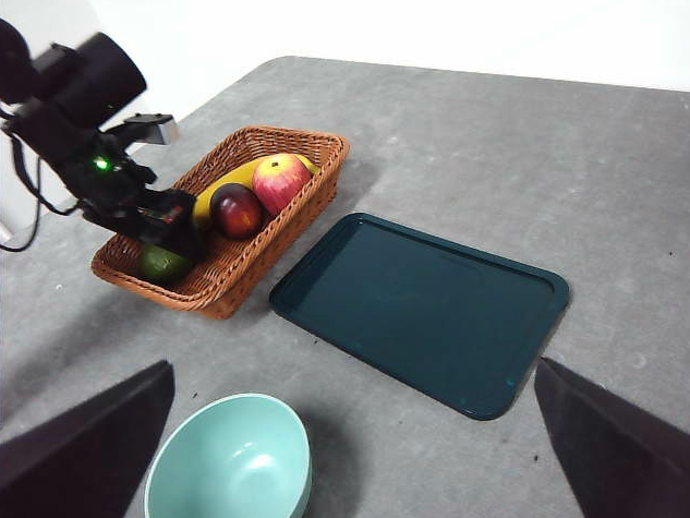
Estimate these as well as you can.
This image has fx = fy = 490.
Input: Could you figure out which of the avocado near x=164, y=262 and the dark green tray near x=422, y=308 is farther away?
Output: the avocado
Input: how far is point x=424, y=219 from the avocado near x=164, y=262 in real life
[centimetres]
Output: around 29.9 centimetres
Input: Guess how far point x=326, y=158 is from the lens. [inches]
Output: around 25.4 inches
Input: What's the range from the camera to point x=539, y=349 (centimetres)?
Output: around 41.5 centimetres
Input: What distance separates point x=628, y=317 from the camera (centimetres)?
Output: around 42.3 centimetres
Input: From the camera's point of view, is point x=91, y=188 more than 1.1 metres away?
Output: no
